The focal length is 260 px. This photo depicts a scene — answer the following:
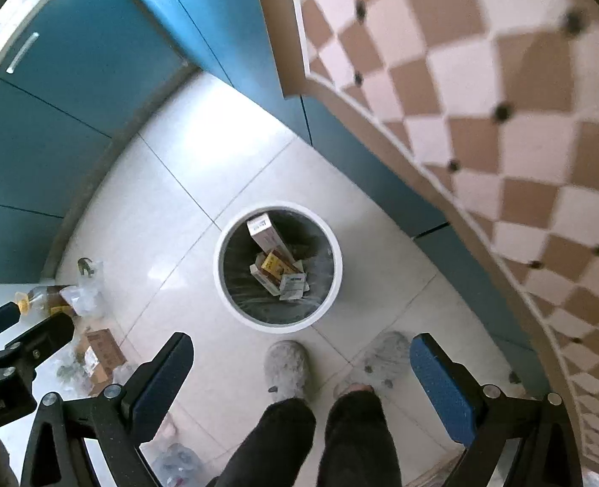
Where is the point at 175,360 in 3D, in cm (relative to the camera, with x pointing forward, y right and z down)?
(8.9, -5.0, 4.5)

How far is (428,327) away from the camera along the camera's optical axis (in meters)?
0.647

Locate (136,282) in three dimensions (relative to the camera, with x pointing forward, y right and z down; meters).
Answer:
(0.792, -0.568, 0.126)

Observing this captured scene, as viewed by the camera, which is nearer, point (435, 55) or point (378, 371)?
point (435, 55)

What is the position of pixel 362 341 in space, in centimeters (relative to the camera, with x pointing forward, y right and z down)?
(67.1, 17.2, 26.5)

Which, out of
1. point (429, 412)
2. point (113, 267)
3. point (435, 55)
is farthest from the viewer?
point (113, 267)

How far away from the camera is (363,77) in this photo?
184 millimetres

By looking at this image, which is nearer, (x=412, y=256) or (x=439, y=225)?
(x=439, y=225)

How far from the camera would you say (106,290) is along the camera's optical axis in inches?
32.06

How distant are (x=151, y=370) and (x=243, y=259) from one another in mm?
494

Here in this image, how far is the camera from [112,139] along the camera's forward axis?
2.552 ft

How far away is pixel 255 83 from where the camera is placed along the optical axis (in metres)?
0.505

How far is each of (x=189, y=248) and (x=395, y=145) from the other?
69.5cm

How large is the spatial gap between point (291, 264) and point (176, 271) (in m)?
0.402

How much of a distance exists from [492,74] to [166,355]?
199 mm

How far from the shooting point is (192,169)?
0.788 meters

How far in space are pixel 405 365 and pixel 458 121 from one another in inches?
26.95

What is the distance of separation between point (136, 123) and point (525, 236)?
3.811ft

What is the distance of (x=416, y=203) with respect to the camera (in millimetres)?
398

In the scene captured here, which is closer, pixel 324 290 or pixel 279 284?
pixel 324 290

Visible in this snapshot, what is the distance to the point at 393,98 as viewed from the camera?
177 millimetres

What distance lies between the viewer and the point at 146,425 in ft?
0.200

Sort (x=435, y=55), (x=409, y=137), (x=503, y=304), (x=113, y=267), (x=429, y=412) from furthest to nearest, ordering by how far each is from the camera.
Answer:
1. (x=113, y=267)
2. (x=429, y=412)
3. (x=503, y=304)
4. (x=409, y=137)
5. (x=435, y=55)
